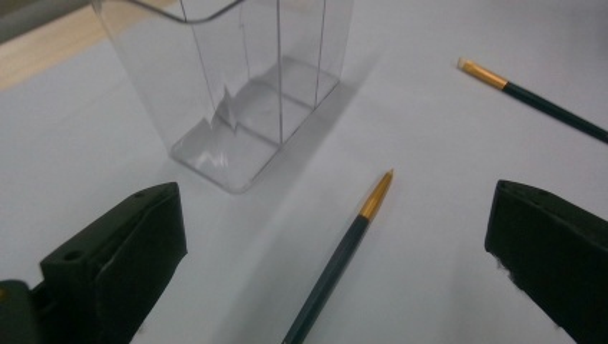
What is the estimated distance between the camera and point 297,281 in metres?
0.15

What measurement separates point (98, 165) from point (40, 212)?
1.45 inches

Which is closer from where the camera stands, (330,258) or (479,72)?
(330,258)

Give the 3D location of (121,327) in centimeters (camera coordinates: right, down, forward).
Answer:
(-3.7, 3.1, 6.2)

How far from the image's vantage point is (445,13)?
0.31m

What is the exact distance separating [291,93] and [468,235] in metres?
0.12

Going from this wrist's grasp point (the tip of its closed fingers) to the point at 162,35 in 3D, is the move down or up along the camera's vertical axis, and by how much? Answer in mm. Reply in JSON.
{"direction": "up", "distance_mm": 56}

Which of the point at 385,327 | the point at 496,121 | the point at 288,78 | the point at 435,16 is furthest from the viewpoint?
the point at 435,16

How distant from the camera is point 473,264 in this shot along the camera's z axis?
158 millimetres

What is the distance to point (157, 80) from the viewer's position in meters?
0.14

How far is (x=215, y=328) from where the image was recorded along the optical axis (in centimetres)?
13.6

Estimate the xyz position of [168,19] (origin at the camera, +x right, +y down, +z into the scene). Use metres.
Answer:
(-0.045, -0.050, 0.102)

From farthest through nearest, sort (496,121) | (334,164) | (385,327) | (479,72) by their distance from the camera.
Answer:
(479,72), (496,121), (334,164), (385,327)

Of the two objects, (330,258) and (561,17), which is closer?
(330,258)

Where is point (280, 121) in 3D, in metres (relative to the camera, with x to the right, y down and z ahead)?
(-0.014, -0.030, 0.180)

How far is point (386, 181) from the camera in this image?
18.1 cm

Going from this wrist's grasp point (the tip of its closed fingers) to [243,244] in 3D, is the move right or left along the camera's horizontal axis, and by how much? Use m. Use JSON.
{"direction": "left", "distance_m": 0.041}

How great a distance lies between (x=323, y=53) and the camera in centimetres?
18.7

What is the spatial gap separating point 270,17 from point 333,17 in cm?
6.2

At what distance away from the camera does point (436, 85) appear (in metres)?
0.24

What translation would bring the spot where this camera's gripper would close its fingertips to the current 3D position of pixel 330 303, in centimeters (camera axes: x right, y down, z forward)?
(0.3, 5.4, 3.1)

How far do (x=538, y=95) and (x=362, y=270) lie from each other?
206 millimetres

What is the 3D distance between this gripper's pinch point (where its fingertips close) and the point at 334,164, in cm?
8.1

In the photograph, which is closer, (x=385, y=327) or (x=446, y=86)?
(x=385, y=327)

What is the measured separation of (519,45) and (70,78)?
374mm

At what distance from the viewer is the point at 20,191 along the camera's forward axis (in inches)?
6.79

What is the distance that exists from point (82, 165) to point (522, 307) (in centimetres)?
24.9
